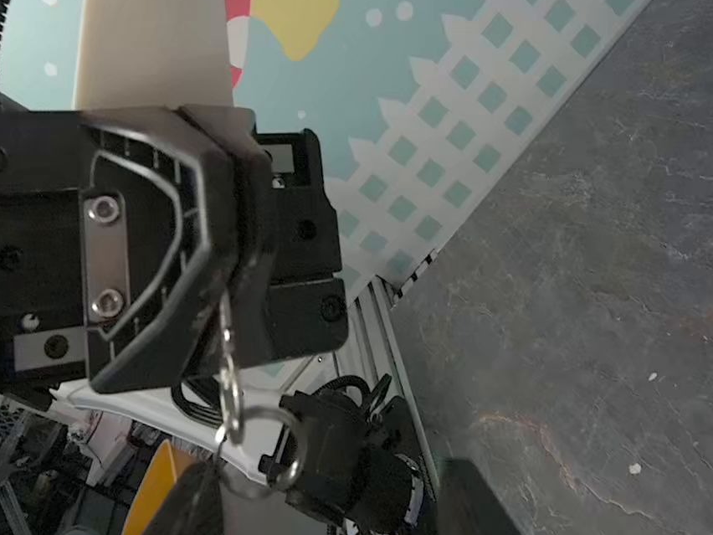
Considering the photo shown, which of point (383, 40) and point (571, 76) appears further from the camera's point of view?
point (571, 76)

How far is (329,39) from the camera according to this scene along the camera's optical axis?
2.089 feet

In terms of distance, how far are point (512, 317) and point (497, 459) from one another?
0.123 meters

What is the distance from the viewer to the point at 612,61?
0.600 meters

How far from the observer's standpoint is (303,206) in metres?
0.170

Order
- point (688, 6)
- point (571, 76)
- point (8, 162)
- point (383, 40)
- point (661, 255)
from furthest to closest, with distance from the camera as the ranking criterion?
1. point (571, 76)
2. point (383, 40)
3. point (688, 6)
4. point (661, 255)
5. point (8, 162)

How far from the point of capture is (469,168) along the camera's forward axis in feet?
2.451

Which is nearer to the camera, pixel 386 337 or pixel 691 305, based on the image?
pixel 691 305

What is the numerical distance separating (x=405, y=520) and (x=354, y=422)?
0.314ft

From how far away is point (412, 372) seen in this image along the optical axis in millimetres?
639

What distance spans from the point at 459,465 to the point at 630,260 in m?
0.431

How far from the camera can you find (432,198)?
2.494ft

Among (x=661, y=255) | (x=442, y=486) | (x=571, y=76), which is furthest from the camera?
(x=571, y=76)

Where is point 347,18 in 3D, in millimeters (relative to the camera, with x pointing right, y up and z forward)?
(-11, 275, 628)

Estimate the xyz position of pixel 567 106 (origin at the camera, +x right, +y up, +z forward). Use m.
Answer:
(0.239, 0.174, 0.631)

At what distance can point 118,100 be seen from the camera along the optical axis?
15.6cm

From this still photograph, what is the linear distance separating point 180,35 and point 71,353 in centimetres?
8.8

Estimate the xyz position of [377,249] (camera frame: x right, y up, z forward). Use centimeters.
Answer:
(2.8, 2.9, 78.6)

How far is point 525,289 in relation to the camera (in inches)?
21.92

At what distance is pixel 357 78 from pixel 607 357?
39.8 cm

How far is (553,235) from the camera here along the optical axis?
559 mm

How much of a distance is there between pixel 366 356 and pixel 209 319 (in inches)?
24.73

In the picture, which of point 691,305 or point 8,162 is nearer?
point 8,162
